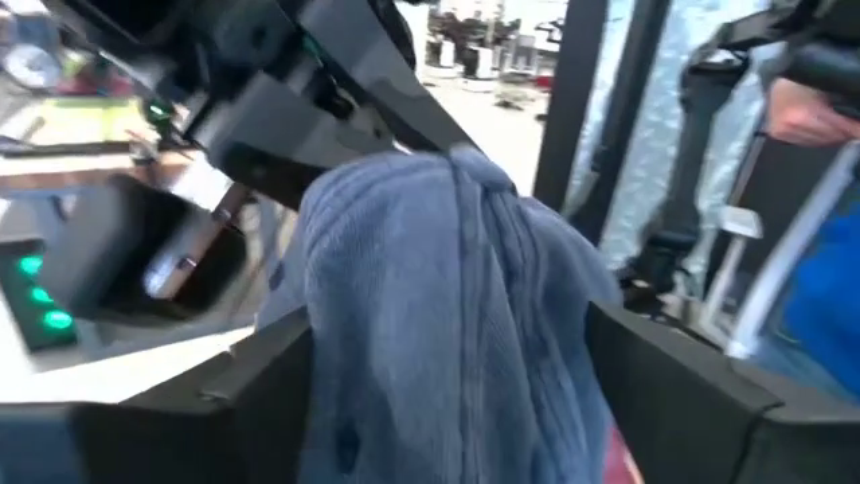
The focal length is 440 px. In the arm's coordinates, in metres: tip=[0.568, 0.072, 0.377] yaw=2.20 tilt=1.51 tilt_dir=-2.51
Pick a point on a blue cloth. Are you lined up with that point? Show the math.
Blue cloth: at (446, 277)
Where the gripper would land if lowered straight down: (473, 321)
Gap right in the image ≈ -0.007 m
Gap up in the image ≈ -0.010 m (measured parallel to the ground, though from here the point appears above the landing spot)
Image right, in the arm's axes = (cos(yaw), sin(yaw)) = (cos(2.20), sin(2.20)) = (-0.589, 0.808)
Image up, in the arm's axes = (-sin(yaw), cos(yaw)) = (-0.808, -0.589)
Move = gap right × image right + gap up × image up = -0.007 × (-0.589, 0.808) + (-0.010) × (-0.808, -0.589) = (0.012, 0.000) m
Target = tip + move = (0.568, 0.072) + (0.012, 0.000) = (0.580, 0.072) m
Distance to move = √(0.012² + 0.000²) = 0.012 m
Lined up (within 0.02 m)? 0.012 < 0.02, so yes
